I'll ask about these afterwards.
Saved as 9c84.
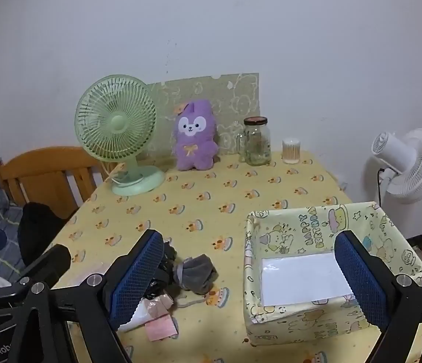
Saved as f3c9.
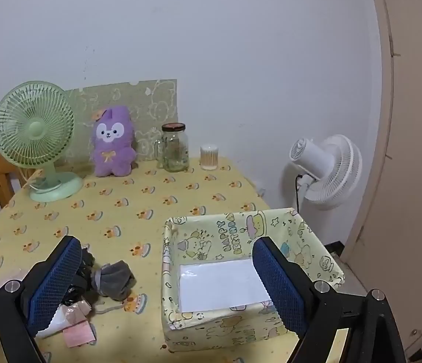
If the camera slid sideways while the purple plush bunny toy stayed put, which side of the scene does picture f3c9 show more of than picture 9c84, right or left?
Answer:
right
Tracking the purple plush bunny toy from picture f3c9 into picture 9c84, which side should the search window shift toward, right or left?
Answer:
right
